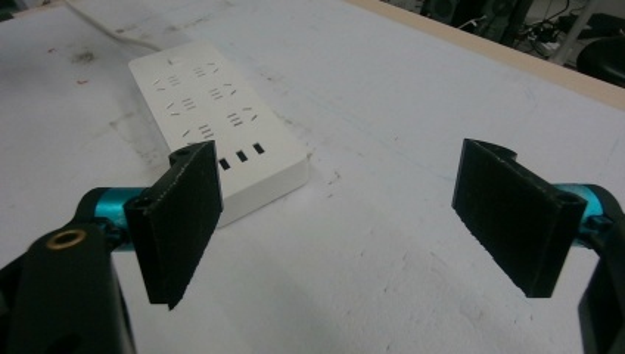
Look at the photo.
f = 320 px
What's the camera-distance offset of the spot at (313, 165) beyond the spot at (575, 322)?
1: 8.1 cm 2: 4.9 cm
1
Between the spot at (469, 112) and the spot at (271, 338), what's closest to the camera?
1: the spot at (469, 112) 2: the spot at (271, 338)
2
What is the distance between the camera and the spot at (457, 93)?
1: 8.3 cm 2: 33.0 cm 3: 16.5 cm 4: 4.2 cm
2
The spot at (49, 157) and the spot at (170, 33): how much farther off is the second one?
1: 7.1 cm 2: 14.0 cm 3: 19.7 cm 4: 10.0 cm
2
